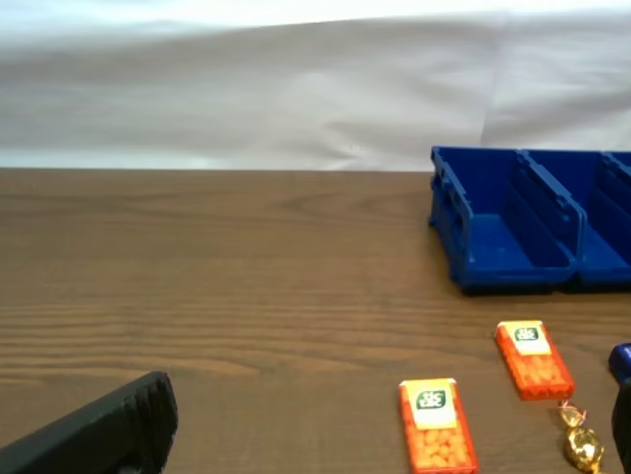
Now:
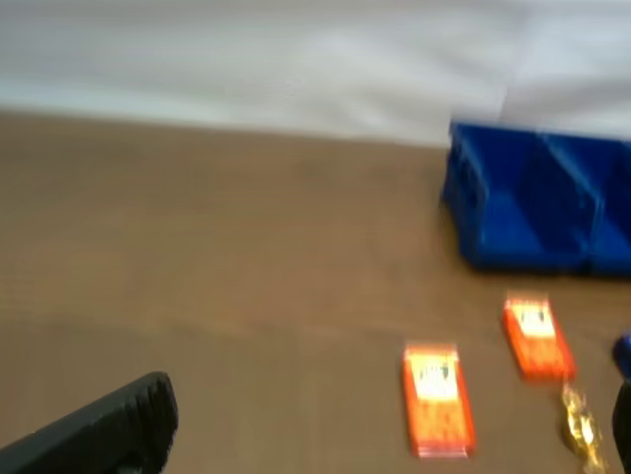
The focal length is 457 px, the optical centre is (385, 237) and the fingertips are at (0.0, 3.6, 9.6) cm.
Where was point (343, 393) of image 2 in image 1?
[341, 425]
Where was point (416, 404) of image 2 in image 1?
[415, 431]
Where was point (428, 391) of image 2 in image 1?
[426, 417]
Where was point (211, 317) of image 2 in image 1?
[205, 361]
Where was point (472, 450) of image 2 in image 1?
out of view
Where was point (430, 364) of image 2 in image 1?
[426, 389]
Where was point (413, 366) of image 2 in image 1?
[409, 392]
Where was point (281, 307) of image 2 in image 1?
[275, 345]
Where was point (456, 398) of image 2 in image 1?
[454, 422]
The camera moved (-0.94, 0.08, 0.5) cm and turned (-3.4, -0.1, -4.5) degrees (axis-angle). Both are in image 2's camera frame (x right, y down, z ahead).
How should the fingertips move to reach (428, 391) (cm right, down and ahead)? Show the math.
In image 1: (426, 417)
Lens distortion: small
With the camera's turn undone = (426, 417) rotated by (3.4, 0.1, 4.5) degrees = (413, 389)
Parallax in x = 413 - 428 = -15 px
Pixels from centre = 413 - 385 = 28 px
Depth = (focal length × move right - pixels from centre × move ahead) / parallax = (457 × (-0.94) - 28 × 0.5) / (-15) = (-429.58 - 14) / (-15) = -443.58 / (-15) = 29.6 cm
Right of the camera = (x - centre x) × depth / focal length = (428 - 385) × 29.6 / 457 = 2.8 cm
Down from the camera = (y - centre y) × depth / focal length = (391 - 237) × 29.6 / 457 = 10.0 cm
From the fingertips = (right, down, depth) - fingertips = (2.8, 10.0, 29.6) - (0.0, 3.6, 9.6) = (2.8, 6.4, 20.0) cm
Between the fingers? no
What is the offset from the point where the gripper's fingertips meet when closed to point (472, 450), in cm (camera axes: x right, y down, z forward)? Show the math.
In image 1: out of view, so can't triangulate
Depth ≈ 26.6 cm
Right of the camera = (x - centre x) × depth / focal length = (472 - 385) × 26.6 / 457 = 5.1 cm
Down from the camera = (y - centre y) × depth / focal length = (450 - 237) × 26.6 / 457 = 12.4 cm
From the fingertips = (right, down, depth) - fingertips = (5.1, 12.4, 26.6) - (0.0, 3.6, 9.6) = (5.1, 8.8, 17.0) cm
Between the fingers? no
